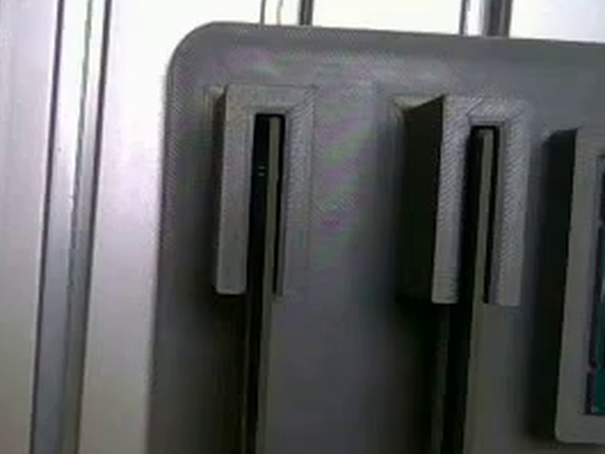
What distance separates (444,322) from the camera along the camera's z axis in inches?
6.63

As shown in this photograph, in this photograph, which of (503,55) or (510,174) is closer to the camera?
(510,174)

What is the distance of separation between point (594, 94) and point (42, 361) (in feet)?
0.392

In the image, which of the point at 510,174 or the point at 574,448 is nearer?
the point at 510,174

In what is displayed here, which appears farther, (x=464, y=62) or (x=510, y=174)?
(x=464, y=62)

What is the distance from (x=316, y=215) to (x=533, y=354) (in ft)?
0.165

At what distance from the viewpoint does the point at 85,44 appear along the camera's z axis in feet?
0.577

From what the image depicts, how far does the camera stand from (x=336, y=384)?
0.175m

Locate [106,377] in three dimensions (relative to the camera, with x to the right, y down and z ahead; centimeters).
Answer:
(-3.9, 3.0, 17.3)

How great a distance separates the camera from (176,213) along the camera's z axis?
0.566 ft

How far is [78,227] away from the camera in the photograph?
0.175 meters

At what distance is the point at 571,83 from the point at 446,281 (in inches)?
2.09

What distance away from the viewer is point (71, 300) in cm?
17.5

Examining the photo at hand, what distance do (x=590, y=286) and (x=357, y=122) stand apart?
52 mm

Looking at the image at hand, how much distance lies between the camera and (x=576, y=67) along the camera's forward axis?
0.600 feet

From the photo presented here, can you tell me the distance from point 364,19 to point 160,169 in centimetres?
5.0

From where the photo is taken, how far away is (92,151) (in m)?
0.176

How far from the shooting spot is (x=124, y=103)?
0.175 metres

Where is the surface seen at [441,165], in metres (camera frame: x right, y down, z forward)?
(0.023, -0.010, 0.155)

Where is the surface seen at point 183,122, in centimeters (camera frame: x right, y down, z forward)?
(-2.3, -2.0, 17.2)

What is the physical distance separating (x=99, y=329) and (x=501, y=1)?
0.342ft
